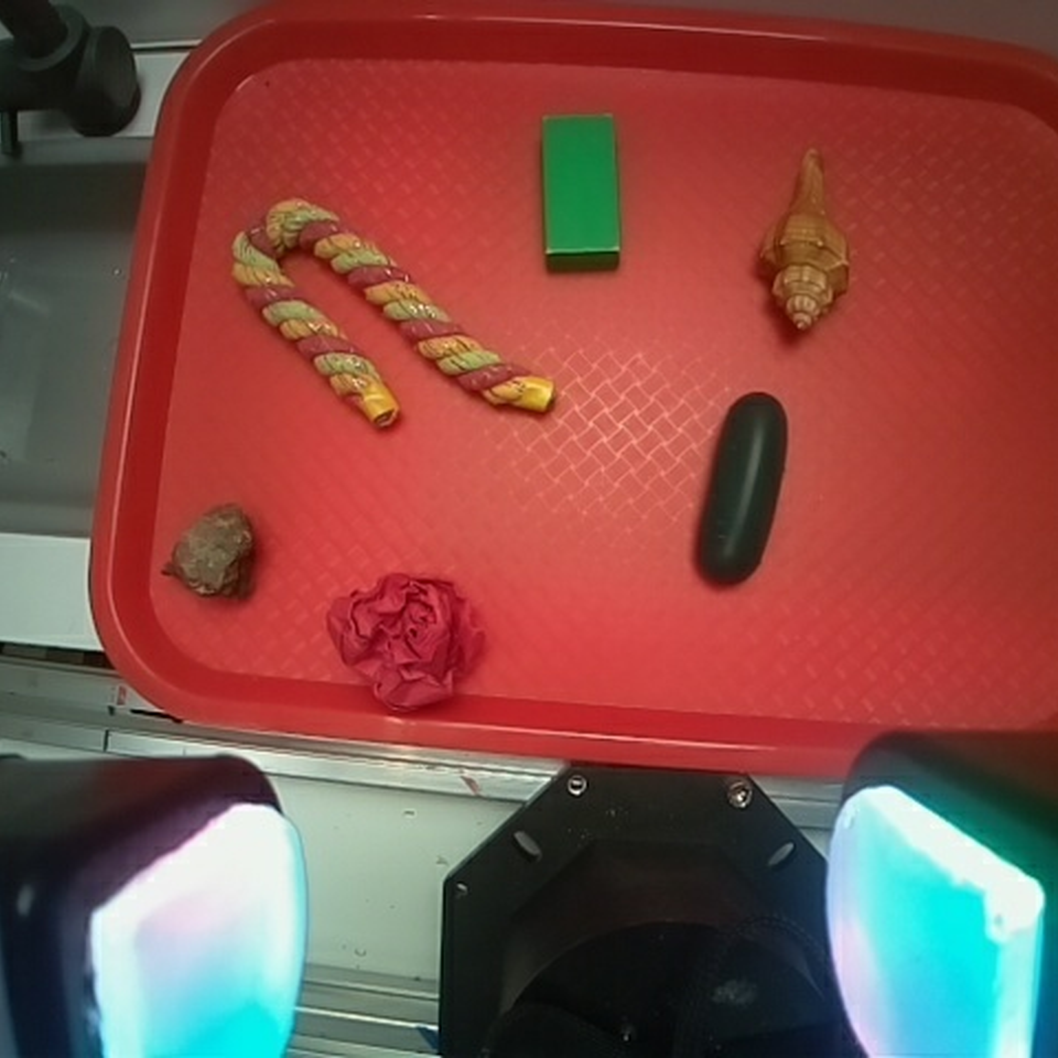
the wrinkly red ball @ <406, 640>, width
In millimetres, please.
around 46 millimetres
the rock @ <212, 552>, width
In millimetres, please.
around 29 millimetres
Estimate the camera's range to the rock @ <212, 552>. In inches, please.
around 10.6 inches
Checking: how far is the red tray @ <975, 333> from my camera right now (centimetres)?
around 29.7 centimetres
